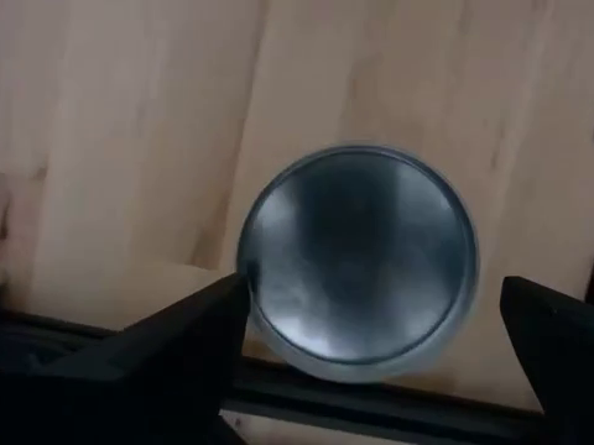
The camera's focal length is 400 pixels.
Is the gripper lined up with the lone can seen at (x=357, y=257) to within 1 in? Return a boolean.
Answer: True
What's the along-axis gap between the gripper tips and the black frame rail seen at (x=354, y=414)? In inches, please. Just the number.
Answer: 2.5
What left-right and up-down translation of the end effector aligns it with the black frame rail seen at (x=354, y=414), leaving depth alone? In inches, please.
Answer: 0.2 to the left / 4.2 down
Could you estimate how far the lone can seen at (x=357, y=257) is from the camera? In inches, please. Just the number.
Answer: 4.4
